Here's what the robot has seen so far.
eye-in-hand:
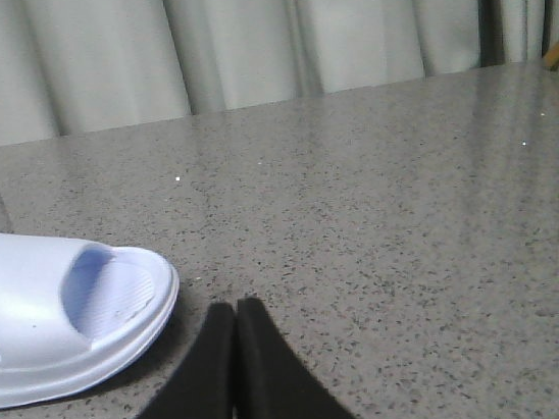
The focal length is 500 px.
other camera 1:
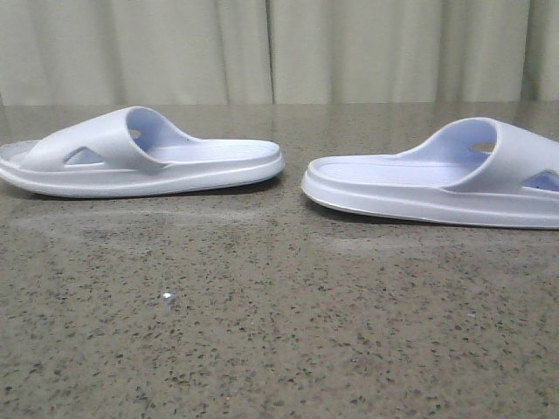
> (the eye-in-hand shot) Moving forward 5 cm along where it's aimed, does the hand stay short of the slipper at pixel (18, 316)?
yes
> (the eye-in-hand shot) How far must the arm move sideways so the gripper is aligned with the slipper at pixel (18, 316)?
left 9.2 cm
